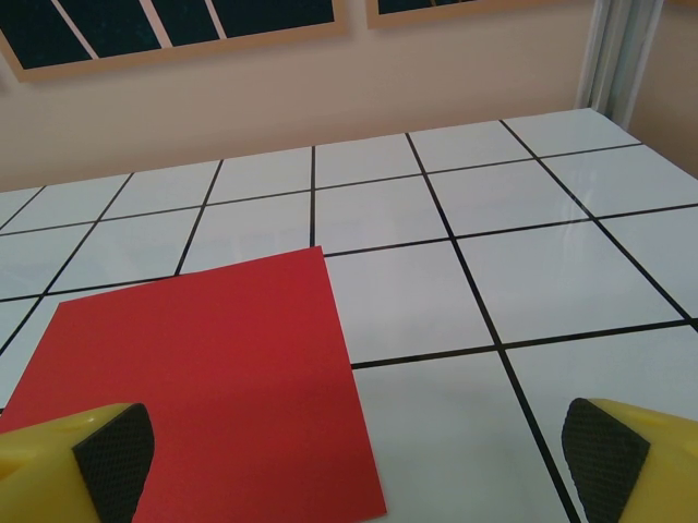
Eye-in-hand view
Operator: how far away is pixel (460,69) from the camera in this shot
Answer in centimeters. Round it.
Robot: 44 centimeters.
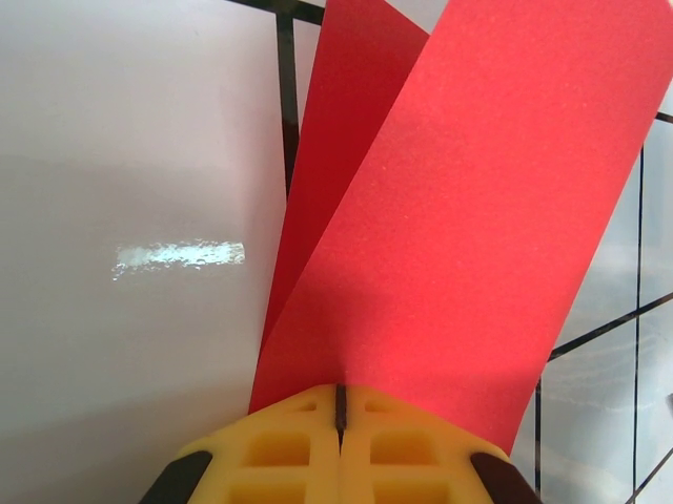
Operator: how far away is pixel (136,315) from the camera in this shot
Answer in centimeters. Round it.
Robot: 7 centimeters.
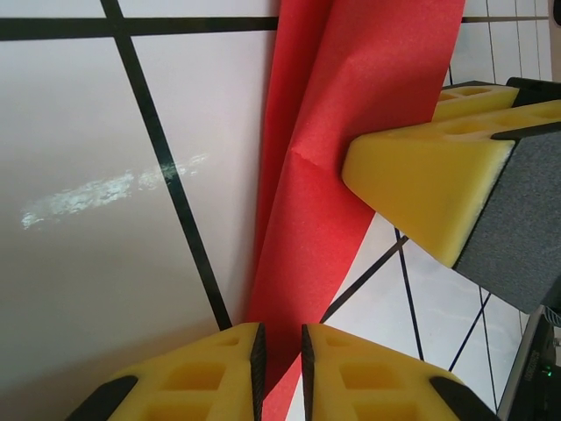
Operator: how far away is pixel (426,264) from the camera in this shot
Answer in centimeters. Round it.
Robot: 19 centimeters.
